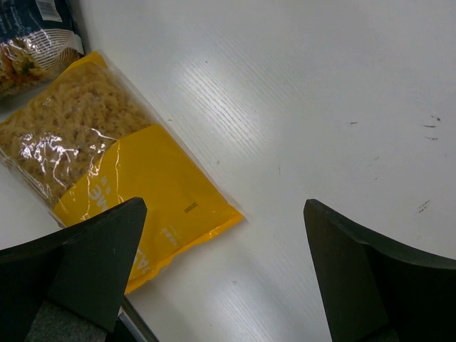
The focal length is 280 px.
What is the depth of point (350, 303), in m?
0.089
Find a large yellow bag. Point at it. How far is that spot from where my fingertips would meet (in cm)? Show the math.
Where the fingertips would meet: pixel (223, 205), depth ≈ 14.9 cm
Large yellow bag: pixel (84, 142), depth ≈ 30.1 cm
Forward = object depth − fingertip depth = 30.1 − 14.9 = 15.2 cm
Right of the fingertips ≈ -15.7 cm
Down from the fingertips ≈ -4.7 cm
Total distance = √(forward² + right² + down²) = √(15.2² + (-15.7)² + (-4.7)²) = 22.4 cm
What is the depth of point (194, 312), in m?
0.329
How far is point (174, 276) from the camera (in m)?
0.333
